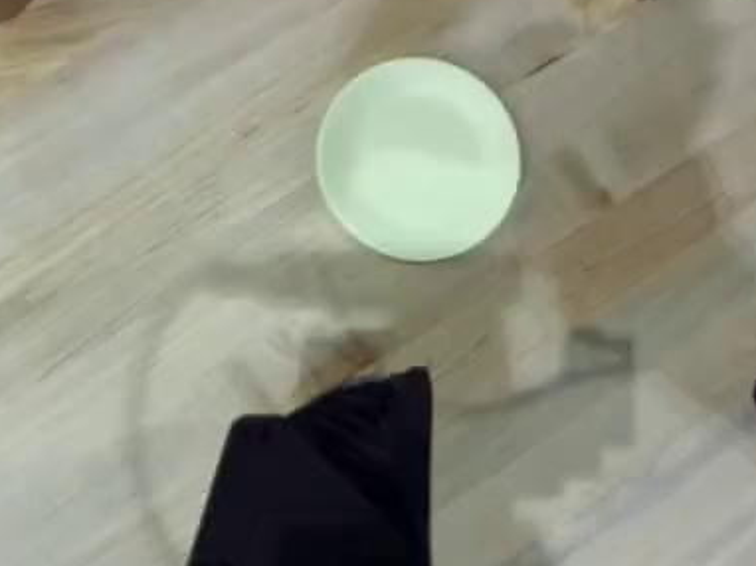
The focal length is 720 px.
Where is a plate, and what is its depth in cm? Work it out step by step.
Pixel: (418, 159)
Edges: (315, 160), (521, 160)
Apparent span = 521 - 315 = 206 px
Real span ≈ 11.6 cm
Distance from the camera = focal length × real span / apparent span = 720 × 11.6 / 206 = 40.5 cm
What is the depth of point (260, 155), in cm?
40.5
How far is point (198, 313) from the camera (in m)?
0.400
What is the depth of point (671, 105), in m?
0.431
